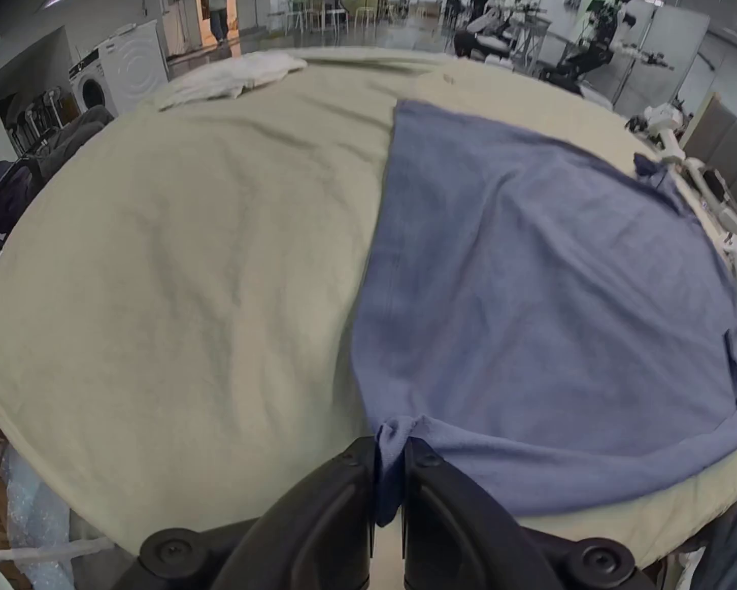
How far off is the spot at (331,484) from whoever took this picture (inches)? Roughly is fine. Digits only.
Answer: 3
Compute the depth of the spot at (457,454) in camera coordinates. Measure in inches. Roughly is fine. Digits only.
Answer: 5
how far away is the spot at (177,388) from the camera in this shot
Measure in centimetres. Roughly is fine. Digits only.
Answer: 15
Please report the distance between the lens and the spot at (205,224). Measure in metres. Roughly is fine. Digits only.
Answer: 0.22
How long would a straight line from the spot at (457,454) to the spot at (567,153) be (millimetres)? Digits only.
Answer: 443
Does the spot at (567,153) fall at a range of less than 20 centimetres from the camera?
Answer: No.
